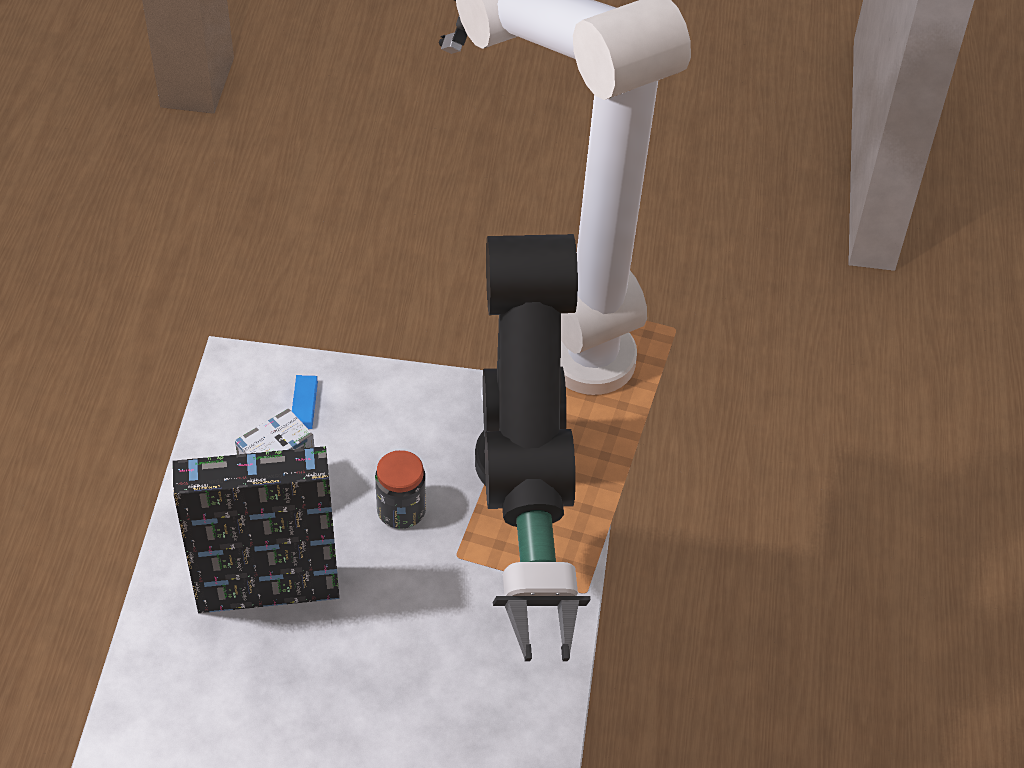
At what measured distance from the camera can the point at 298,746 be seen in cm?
241.5

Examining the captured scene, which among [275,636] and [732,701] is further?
[732,701]

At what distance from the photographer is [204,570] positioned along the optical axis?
2456mm

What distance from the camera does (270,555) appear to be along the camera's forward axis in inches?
96.47

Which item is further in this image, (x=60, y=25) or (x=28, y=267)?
(x=60, y=25)

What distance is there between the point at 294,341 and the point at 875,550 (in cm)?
136.6

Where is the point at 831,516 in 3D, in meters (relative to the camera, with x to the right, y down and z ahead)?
(0.678, 0.281, 3.774)

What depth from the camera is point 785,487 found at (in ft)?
12.525

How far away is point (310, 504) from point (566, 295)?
440 millimetres

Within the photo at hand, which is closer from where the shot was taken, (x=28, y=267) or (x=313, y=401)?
(x=313, y=401)

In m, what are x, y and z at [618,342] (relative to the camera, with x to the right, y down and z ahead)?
(0.167, -0.065, 2.789)

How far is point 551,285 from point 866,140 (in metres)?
2.044

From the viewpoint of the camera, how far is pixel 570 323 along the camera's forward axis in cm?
271.4

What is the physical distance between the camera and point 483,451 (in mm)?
2690

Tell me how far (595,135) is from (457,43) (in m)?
0.443

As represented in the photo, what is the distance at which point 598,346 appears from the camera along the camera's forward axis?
275.7cm

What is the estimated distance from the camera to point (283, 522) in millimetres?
2393
